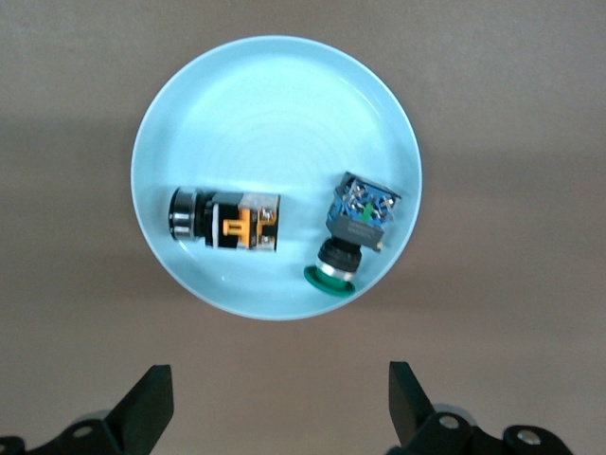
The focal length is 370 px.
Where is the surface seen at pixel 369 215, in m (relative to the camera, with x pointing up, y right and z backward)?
(0.010, 0.041, -0.234)

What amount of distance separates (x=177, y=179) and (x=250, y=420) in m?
0.221

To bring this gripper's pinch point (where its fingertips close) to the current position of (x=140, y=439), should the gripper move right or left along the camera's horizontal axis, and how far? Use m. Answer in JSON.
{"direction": "left", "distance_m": 0.045}

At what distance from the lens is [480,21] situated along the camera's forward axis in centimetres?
22.5

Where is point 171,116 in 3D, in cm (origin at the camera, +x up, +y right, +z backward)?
(7.1, -8.2, -22.4)

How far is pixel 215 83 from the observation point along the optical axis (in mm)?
224

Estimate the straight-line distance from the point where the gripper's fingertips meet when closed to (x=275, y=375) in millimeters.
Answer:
157

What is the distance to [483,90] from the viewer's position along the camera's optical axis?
240mm

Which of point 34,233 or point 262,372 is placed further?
point 262,372

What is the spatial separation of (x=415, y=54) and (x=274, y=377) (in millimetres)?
266

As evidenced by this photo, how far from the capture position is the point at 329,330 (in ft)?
0.973

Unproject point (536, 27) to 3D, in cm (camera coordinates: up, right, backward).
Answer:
(12.8, 14.5, -22.8)

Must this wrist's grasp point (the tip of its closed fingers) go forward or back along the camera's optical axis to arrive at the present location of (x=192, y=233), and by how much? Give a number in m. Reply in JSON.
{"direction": "forward", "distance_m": 0.059}

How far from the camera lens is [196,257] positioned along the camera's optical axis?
260mm

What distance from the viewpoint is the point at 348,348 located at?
0.304 metres

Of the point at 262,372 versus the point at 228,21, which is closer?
the point at 228,21

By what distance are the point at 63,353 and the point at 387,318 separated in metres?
0.259

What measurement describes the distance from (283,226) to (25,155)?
0.568 feet

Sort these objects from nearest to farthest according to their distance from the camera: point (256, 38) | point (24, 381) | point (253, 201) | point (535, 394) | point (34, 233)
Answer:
1. point (256, 38)
2. point (253, 201)
3. point (34, 233)
4. point (24, 381)
5. point (535, 394)

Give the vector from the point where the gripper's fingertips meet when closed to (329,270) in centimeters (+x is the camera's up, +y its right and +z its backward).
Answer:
(3.6, 2.6, -8.2)

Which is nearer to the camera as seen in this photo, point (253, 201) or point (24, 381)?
point (253, 201)

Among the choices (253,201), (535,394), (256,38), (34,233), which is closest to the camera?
(256,38)

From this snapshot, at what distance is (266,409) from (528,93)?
31.9 cm

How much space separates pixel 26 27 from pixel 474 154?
0.289 m

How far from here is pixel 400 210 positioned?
0.253 metres

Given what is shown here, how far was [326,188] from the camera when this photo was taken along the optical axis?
25.4 cm

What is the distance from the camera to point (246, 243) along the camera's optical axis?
0.739 feet
